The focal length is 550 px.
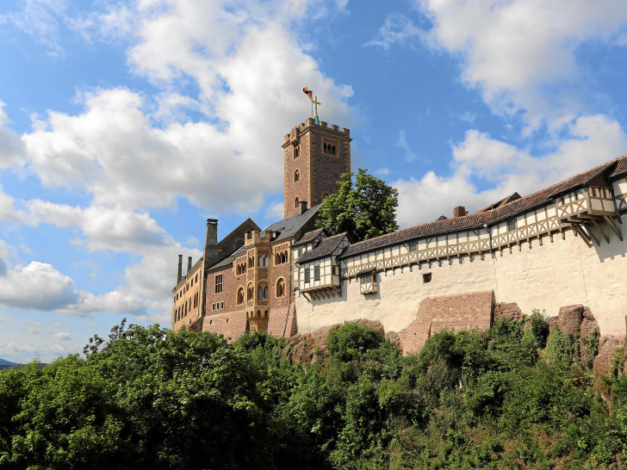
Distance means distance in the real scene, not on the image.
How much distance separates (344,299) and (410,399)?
11792 millimetres

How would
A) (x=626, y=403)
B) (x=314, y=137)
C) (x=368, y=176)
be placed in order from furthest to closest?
(x=314, y=137), (x=368, y=176), (x=626, y=403)

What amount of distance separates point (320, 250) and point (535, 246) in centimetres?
1773

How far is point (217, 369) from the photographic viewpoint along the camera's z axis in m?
21.2

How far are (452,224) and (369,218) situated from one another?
40.6 ft

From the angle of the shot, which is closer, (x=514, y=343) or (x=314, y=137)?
(x=514, y=343)

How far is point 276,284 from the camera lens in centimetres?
4716

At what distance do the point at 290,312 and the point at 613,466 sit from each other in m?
27.8

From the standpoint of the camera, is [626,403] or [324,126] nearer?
[626,403]

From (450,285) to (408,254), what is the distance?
373 cm

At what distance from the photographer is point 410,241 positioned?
3409cm

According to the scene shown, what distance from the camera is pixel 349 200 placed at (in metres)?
44.6

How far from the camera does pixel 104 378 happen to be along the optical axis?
22266mm

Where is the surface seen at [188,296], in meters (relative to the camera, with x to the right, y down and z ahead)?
(-15.49, 7.61, 67.75)

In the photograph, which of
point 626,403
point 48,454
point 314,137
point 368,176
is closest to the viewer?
point 48,454

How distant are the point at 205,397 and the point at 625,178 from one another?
19574mm

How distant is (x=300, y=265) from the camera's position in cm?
4300

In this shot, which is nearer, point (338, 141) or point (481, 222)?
point (481, 222)

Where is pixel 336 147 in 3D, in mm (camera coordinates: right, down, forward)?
(2464, -9437, 59188)

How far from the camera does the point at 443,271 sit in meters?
32.0

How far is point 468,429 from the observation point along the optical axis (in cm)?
2491

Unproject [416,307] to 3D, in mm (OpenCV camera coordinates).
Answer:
(6248, 4418, 33281)

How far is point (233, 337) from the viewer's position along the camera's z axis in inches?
1973
